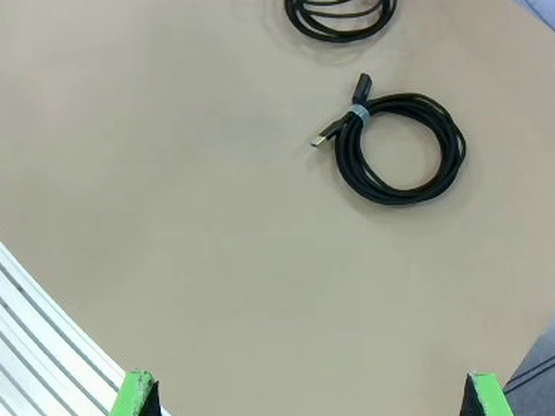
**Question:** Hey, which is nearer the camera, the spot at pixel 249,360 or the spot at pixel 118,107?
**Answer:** the spot at pixel 249,360

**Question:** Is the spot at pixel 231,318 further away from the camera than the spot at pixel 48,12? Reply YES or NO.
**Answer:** NO

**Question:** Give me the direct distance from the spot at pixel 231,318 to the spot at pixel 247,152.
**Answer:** 6.3 in

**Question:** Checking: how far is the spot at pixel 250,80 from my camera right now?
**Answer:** 21.4 in

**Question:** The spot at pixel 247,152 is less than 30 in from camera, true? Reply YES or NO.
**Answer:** YES

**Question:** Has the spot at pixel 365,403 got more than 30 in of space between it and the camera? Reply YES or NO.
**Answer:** NO

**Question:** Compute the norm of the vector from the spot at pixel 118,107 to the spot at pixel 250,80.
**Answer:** 5.5 in

